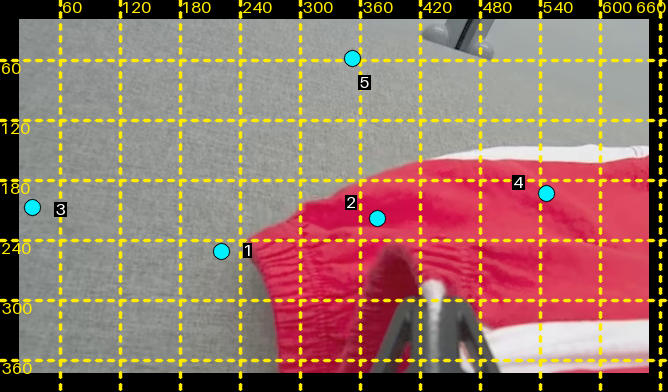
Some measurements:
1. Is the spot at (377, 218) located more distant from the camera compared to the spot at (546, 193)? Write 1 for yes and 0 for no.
0
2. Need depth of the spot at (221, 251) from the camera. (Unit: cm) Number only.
21.8
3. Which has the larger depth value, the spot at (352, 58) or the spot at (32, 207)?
spot at (352, 58)
